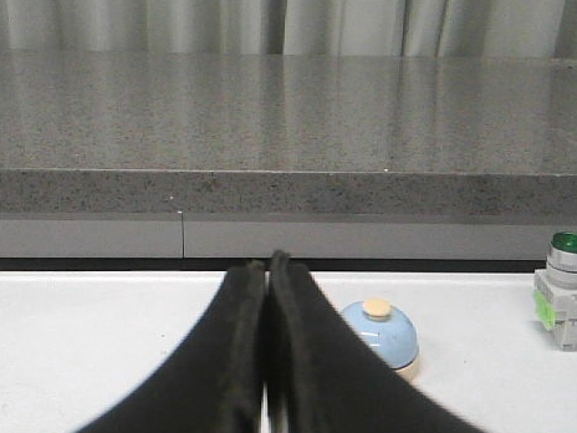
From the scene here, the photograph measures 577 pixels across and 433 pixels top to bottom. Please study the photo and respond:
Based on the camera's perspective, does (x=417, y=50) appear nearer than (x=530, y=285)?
No

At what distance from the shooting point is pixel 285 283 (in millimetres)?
113

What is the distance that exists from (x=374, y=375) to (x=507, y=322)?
44.8cm

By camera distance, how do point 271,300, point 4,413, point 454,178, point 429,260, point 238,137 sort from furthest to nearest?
point 238,137 > point 429,260 > point 454,178 > point 4,413 > point 271,300

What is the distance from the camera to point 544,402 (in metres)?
0.41

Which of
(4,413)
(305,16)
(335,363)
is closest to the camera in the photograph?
(335,363)

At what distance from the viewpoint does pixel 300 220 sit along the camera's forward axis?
53.8cm

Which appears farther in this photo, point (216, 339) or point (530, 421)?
point (530, 421)

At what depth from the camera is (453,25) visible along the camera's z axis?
1.09 meters

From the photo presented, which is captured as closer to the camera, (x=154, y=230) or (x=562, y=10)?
(x=154, y=230)

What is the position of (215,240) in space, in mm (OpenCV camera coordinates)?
(-66, 22, 550)

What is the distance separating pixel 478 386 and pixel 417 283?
13.5 cm

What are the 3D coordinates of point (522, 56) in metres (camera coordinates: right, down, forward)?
(0.438, -0.299, 1.143)

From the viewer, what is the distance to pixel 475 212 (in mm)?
537

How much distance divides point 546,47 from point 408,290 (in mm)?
800

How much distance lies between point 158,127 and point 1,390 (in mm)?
309

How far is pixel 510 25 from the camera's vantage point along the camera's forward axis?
44.87 inches

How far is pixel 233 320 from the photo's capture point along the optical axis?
0.10 meters

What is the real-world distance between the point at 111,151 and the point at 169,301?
0.506 ft

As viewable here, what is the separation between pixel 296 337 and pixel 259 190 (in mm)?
433

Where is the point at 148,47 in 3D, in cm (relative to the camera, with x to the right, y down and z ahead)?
(-26.1, -31.4, 110.9)

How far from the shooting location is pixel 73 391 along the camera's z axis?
40.7 centimetres

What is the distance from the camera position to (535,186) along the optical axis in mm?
526
